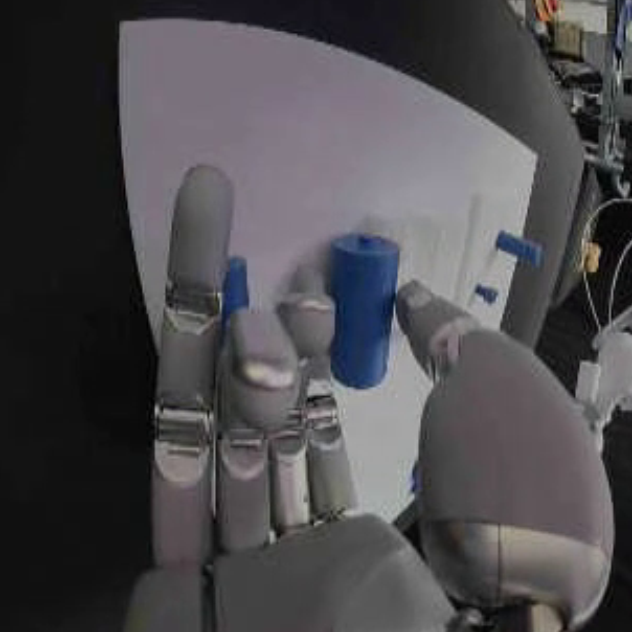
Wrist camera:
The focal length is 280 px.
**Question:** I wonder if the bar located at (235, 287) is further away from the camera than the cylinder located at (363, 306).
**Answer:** Nope.

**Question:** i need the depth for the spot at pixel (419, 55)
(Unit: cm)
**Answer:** ~13.3 cm.

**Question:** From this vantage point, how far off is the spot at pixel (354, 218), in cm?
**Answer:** ~14.4 cm.

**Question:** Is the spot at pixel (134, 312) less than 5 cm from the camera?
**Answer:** Nope.

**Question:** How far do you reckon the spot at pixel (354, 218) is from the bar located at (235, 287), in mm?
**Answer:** ~72 mm.

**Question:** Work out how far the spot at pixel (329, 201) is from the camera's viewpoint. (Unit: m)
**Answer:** ~0.133 m.

